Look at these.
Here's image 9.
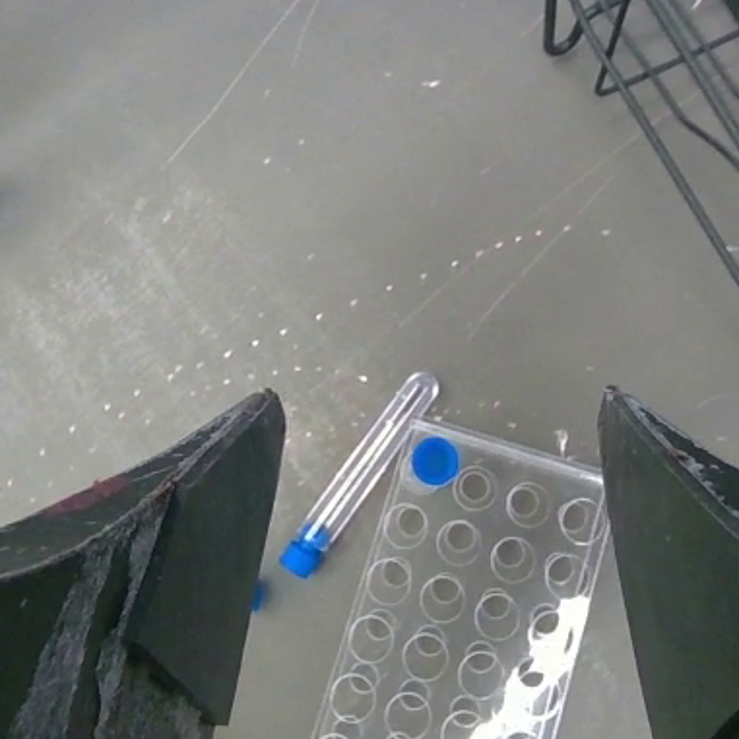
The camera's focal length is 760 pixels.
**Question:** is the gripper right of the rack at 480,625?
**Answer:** no

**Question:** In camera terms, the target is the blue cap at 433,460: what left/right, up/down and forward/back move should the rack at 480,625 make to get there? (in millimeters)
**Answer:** left 14 / up 73 / back 68

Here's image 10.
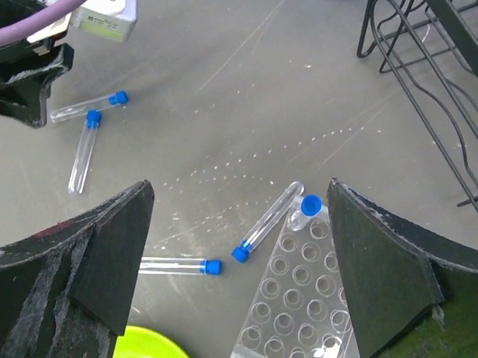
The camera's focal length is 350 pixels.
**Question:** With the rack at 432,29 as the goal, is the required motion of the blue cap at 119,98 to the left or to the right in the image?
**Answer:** right

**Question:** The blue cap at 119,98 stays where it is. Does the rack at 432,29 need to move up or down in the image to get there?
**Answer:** down

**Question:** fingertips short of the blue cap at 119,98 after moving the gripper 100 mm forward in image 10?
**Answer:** yes

